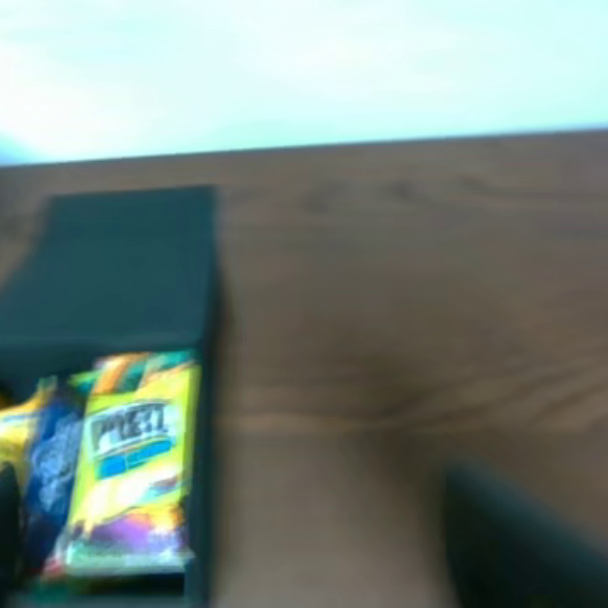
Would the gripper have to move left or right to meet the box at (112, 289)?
left
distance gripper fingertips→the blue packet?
13.1 inches
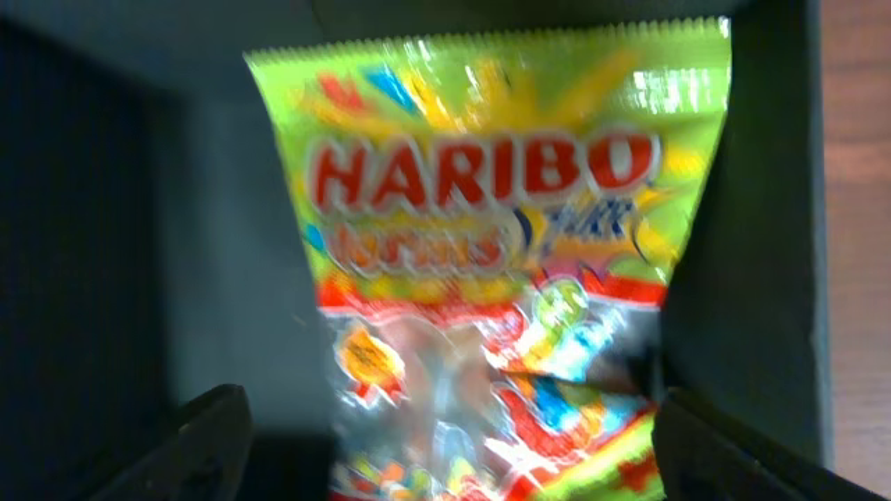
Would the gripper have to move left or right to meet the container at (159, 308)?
left
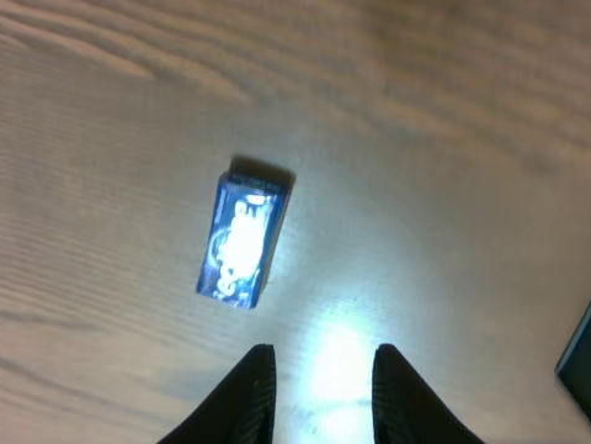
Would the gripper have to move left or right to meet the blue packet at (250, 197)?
left
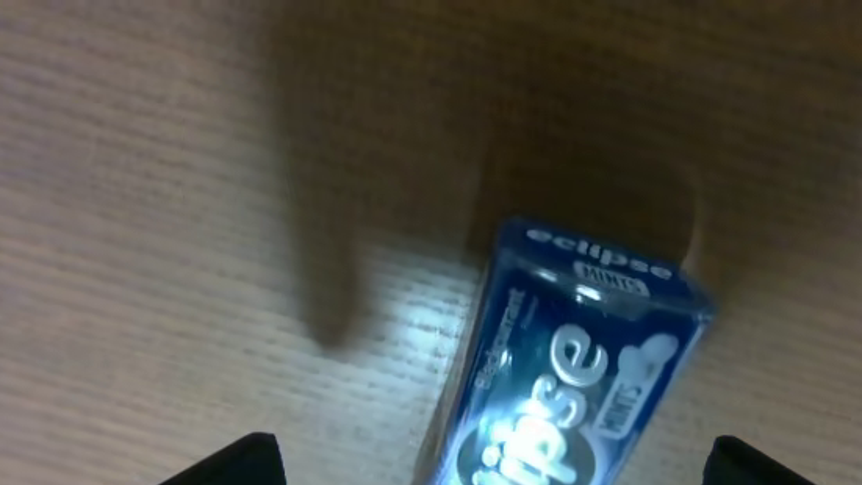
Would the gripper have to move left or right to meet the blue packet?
right
